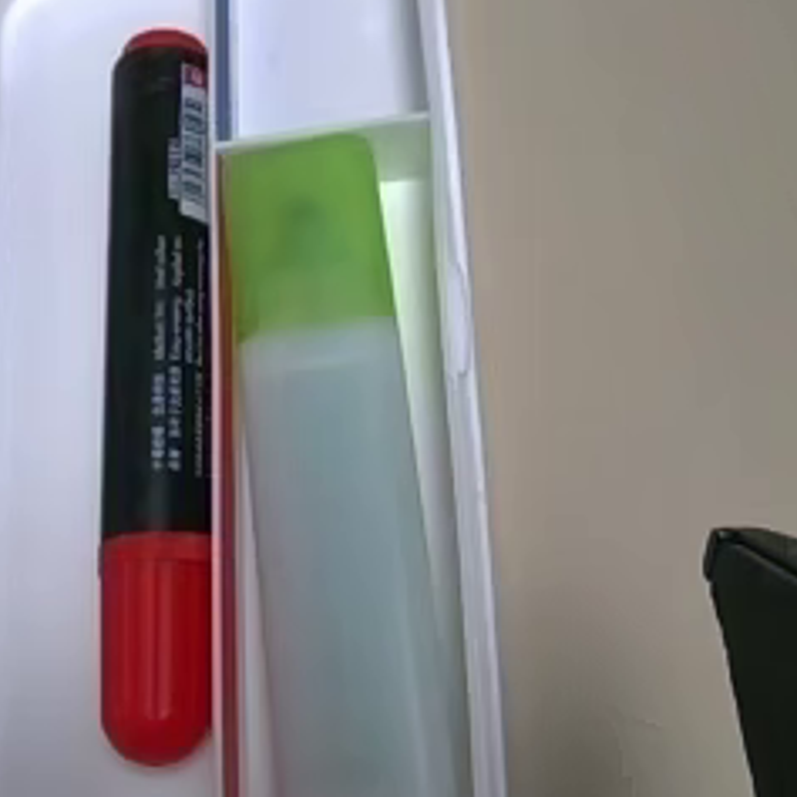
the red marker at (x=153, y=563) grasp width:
16 millimetres
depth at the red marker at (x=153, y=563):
194 millimetres
